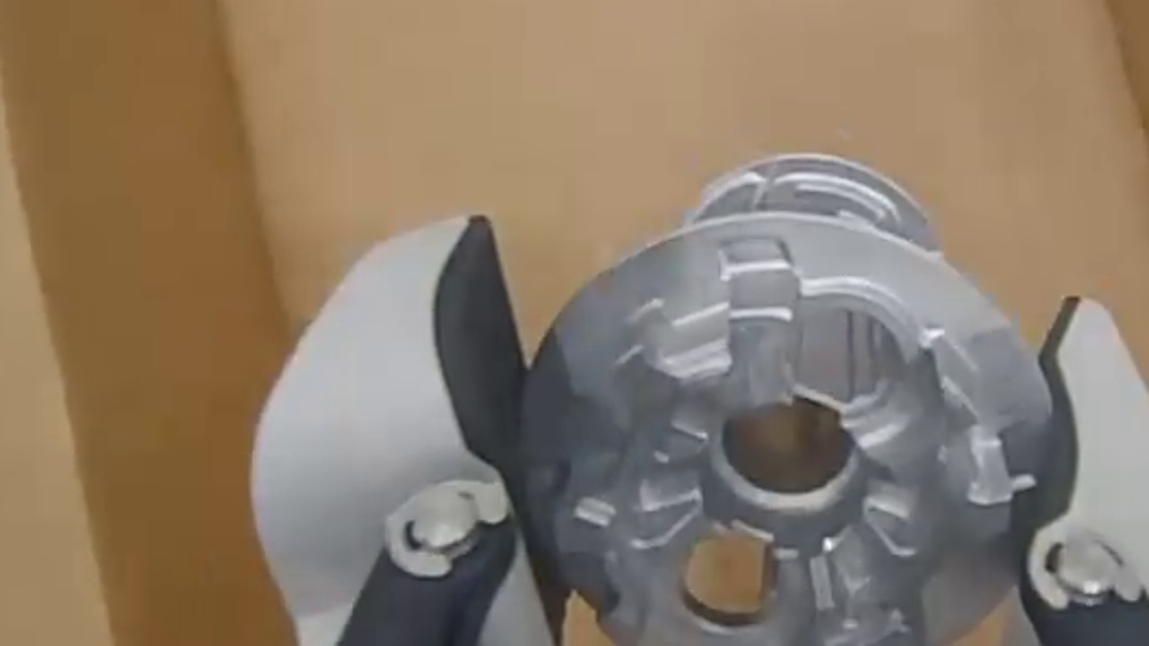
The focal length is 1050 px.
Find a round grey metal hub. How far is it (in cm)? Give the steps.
Position in the image: (780, 427)
Opposite edges: (590, 603), (982, 295)
Size in the image = sqrt((982 - 590)^2 + (603 - 295)^2) = 499 px
Real size: about 5.6 cm
Depth = focal length * real size / size in the image = 1050 * 5.6 / 499 = 11.8 cm
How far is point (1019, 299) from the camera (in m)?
0.24
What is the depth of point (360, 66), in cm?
24.6
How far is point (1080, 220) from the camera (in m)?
0.24
